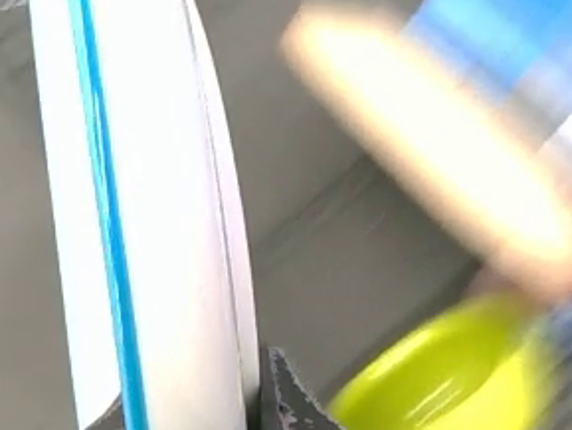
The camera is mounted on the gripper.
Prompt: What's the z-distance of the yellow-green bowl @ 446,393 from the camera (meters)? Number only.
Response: 0.408

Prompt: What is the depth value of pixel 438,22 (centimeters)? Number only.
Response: 57.3

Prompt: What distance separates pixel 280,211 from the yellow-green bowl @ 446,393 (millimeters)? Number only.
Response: 163

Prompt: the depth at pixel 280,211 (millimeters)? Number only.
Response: 507

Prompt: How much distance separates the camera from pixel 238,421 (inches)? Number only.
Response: 3.4

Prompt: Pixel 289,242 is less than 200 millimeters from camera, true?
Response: no

